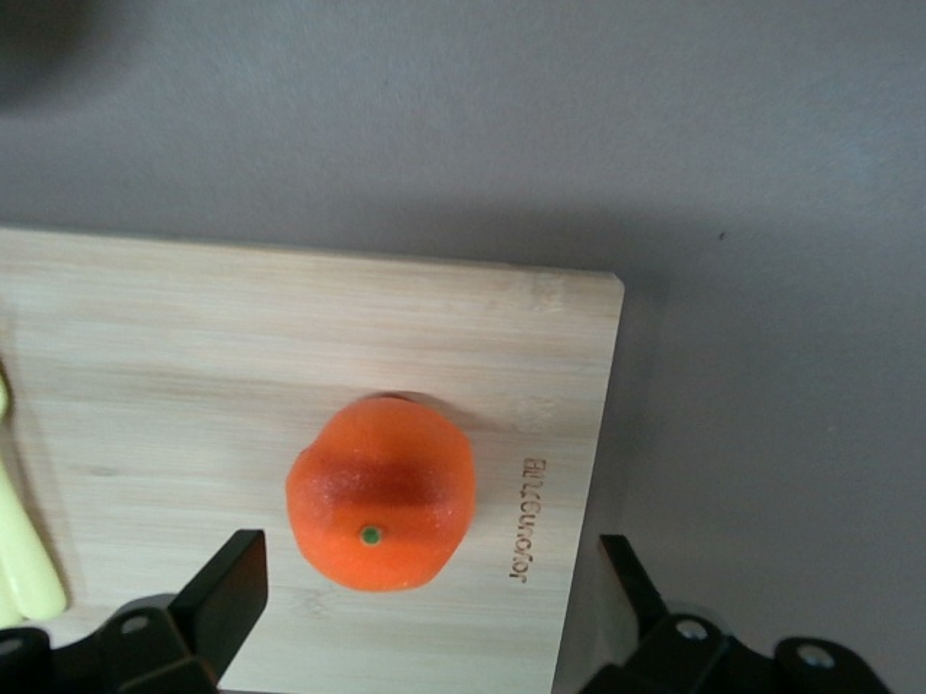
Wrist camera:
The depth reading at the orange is 20.0 cm.
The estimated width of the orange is 6.7 cm.
